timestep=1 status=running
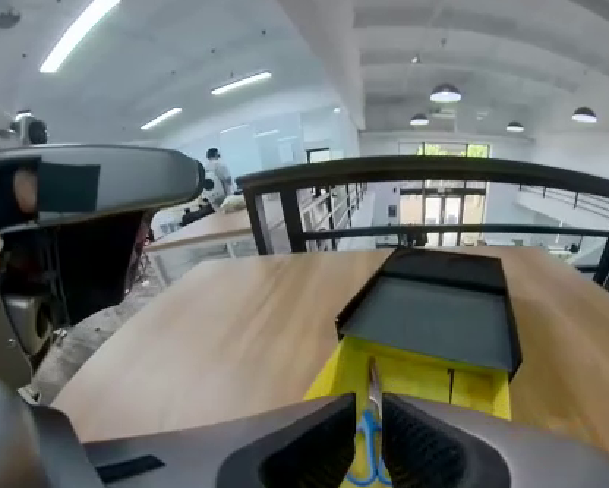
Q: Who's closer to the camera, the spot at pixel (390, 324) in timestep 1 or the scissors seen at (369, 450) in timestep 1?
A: The scissors seen at (369, 450) in timestep 1.
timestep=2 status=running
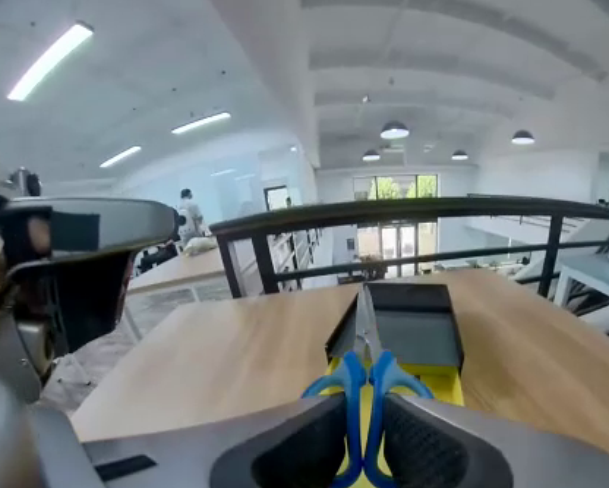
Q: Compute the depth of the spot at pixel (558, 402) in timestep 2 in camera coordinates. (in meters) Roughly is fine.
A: 0.12 meters.
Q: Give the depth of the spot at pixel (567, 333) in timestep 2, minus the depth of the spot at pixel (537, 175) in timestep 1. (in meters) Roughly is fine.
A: -0.24 meters.
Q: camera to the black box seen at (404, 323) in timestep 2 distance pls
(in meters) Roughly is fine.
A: 0.35 meters.
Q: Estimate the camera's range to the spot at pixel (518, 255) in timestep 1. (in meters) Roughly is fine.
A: 0.43 meters.
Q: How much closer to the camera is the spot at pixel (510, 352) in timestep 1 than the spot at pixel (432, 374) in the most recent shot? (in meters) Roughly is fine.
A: 0.11 meters.
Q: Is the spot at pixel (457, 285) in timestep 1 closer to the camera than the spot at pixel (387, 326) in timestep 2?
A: Yes.
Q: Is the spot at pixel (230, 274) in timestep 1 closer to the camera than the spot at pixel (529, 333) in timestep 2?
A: No.
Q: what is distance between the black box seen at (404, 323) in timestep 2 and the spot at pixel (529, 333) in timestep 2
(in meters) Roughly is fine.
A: 0.28 meters.
